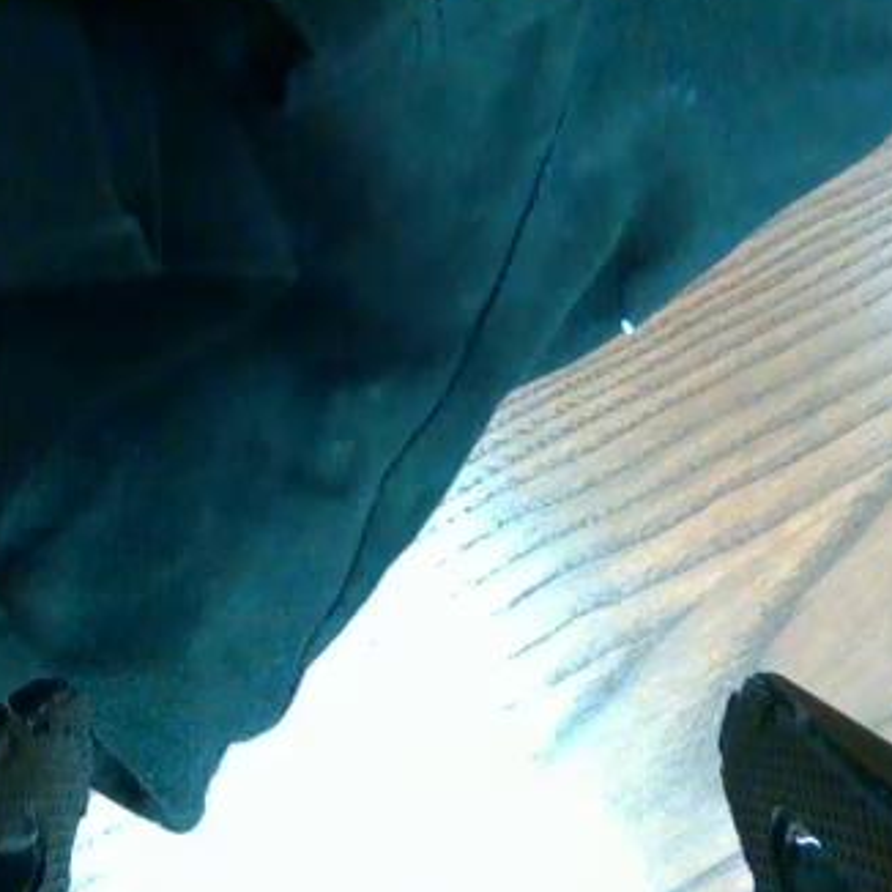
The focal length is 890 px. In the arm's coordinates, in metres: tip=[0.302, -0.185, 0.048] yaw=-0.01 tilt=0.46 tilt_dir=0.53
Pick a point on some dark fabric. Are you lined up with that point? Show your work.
Dark fabric: pixel (132, 206)
Where the gripper would land: (279, 558)
Gap right in the picture ~ -0.020 m
Gap up in the picture ~ 0.054 m
Picture right, in the arm's axes = (cos(yaw), sin(yaw)) = (cos(-0.01), sin(-0.01)) = (1.000, -0.010)
Picture up, in the arm's axes = (-sin(yaw), cos(yaw)) = (0.010, 1.000)
Move = gap right * picture right + gap up * picture up = -0.020 * (1.000, -0.010) + 0.054 * (0.010, 1.000) = (-0.019, 0.054) m
Target = tip + move = (0.302, -0.185) + (-0.019, 0.054) = (0.283, -0.131) m
Distance to move = sqrt((-0.019)**2 + 0.054**2) = 0.057 m
Lined up (within 0.02 m)? 0.057 >= 0.02, so no
